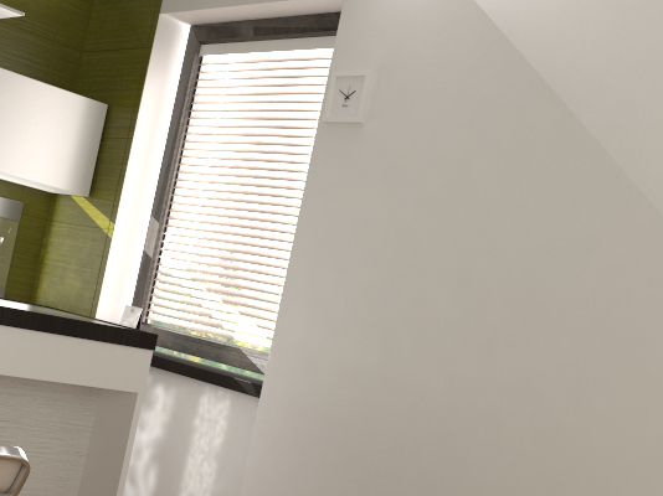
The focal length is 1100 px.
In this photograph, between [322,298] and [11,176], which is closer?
[322,298]

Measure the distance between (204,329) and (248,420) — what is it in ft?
2.23

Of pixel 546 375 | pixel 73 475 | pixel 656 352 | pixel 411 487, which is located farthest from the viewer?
pixel 73 475

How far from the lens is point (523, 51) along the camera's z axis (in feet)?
11.1

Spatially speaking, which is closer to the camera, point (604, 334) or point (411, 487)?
point (604, 334)

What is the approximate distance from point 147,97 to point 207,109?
0.29 m

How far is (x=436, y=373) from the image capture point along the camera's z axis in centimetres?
335

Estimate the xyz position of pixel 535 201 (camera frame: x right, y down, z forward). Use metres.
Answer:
(0.58, -0.13, 3.24)

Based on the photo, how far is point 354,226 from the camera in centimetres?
370

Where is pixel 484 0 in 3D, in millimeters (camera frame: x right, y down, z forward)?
(471, -766, 3518)

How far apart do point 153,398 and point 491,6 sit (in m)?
2.04

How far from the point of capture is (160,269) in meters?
4.87

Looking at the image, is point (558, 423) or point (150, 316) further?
point (150, 316)

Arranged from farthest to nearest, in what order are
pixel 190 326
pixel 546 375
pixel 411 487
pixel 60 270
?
pixel 60 270 > pixel 190 326 > pixel 411 487 > pixel 546 375

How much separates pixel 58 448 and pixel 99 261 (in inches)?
58.7

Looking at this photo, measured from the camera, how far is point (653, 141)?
9.94ft

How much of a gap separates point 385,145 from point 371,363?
0.72 metres

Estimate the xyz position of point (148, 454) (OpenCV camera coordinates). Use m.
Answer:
(-0.74, 0.84, 4.37)

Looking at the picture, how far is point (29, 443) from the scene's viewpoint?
11.2ft

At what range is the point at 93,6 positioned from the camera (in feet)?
17.3

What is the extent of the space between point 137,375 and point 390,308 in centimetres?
83

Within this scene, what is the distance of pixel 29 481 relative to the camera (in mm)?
3422

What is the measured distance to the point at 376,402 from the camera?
3.49 m
